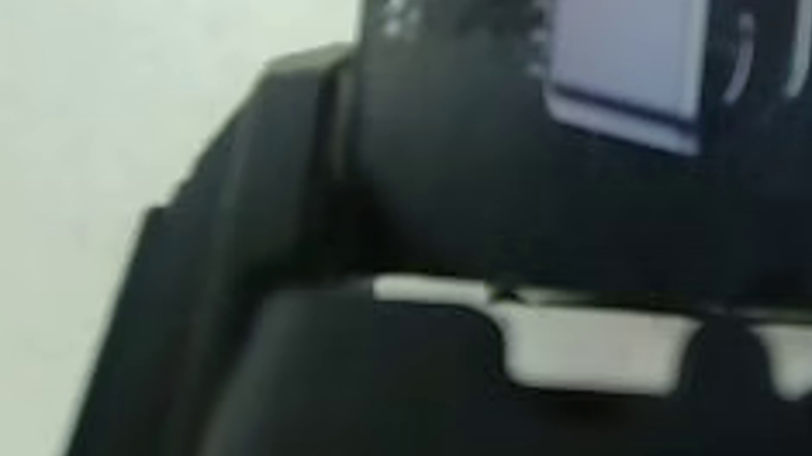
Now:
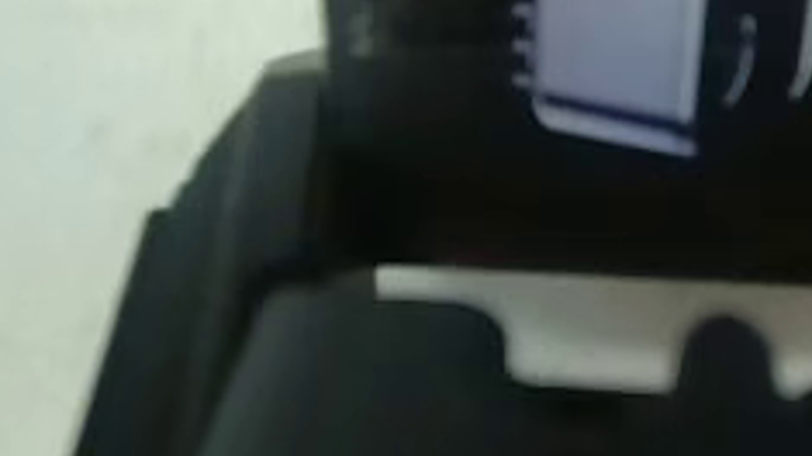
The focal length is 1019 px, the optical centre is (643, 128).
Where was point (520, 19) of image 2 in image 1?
moved
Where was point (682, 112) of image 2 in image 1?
moved
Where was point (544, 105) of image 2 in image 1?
moved
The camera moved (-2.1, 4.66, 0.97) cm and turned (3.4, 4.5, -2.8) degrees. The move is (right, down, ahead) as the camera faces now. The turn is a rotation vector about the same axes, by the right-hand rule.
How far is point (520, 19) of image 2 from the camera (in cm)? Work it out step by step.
Match in image 1: it moved, so can't triangulate
Depth by eye ≈ 8.3 cm
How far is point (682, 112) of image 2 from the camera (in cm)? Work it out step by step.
Match in image 1: it moved, so can't triangulate
Depth by eye ≈ 8.6 cm
